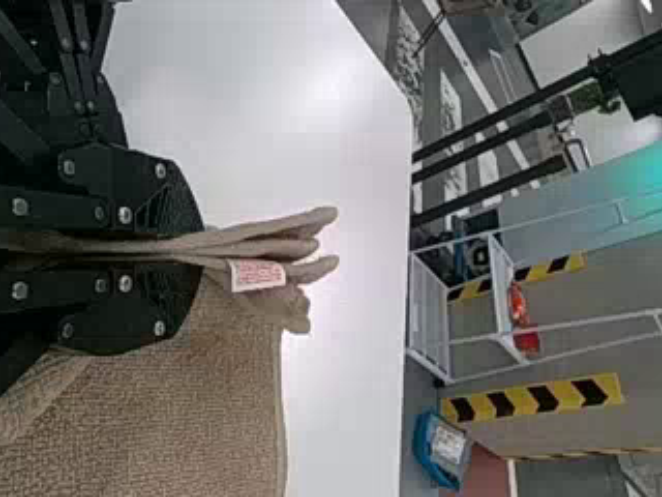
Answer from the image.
<question>the point at (156, 259) vs the point at (609, 170), which is further away
Return JSON.</question>
<answer>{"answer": "point at (609, 170)"}</answer>
<question>How far from the camera would you say the point at (77, 454) is, in millimetres? Return JSON.</question>
<answer>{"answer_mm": 212}</answer>
<question>Compute the depth of the point at (338, 450) in camera coordinates. I need it in millimetres. Return JSON.</question>
<answer>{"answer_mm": 358}</answer>
<question>By what amount is the point at (642, 232) deeper than the point at (269, 71), in millimetres? Return JSON.</question>
<answer>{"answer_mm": 1507}</answer>
